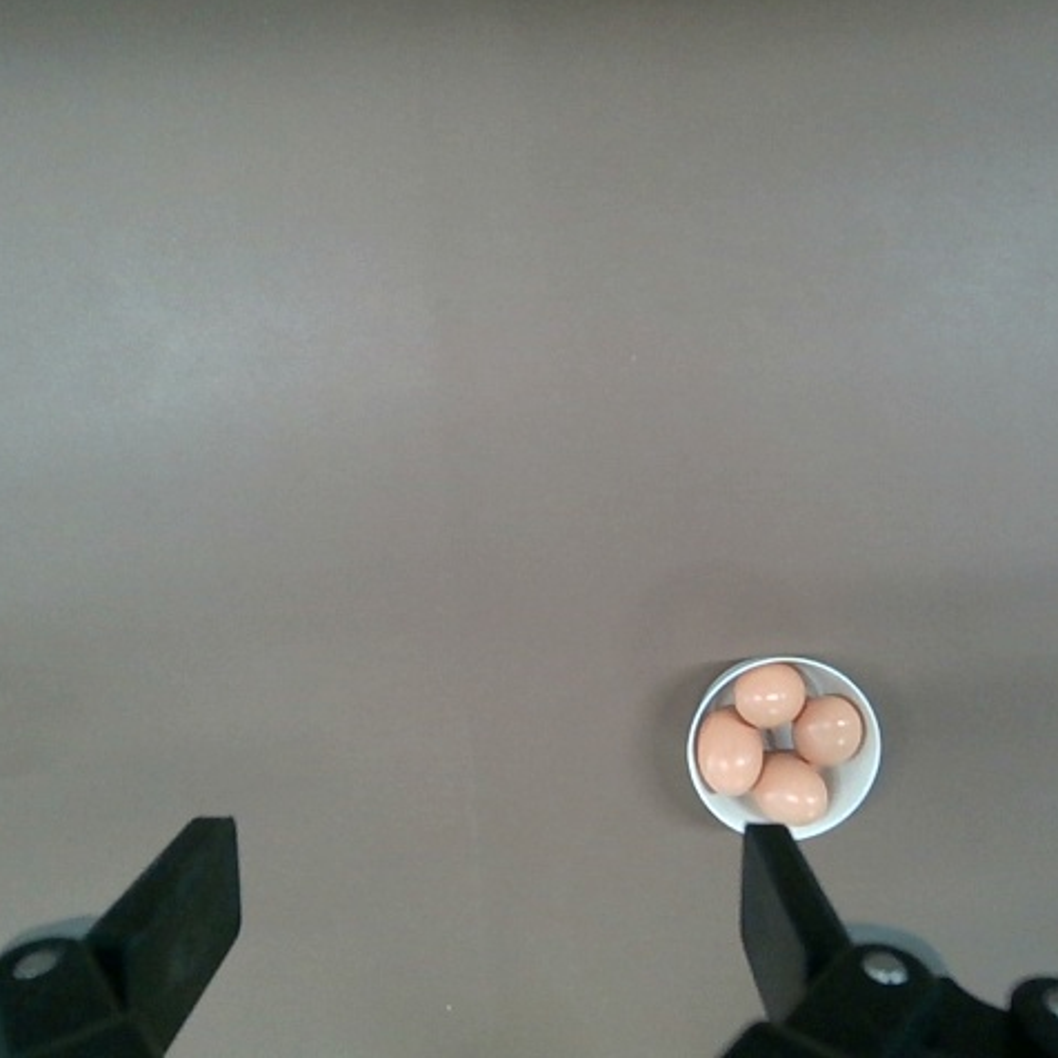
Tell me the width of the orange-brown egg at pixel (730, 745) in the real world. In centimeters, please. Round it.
4
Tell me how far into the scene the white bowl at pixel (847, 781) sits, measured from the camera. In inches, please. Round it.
21
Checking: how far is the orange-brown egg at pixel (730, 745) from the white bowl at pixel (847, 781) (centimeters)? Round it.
8
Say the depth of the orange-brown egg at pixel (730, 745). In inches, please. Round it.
21
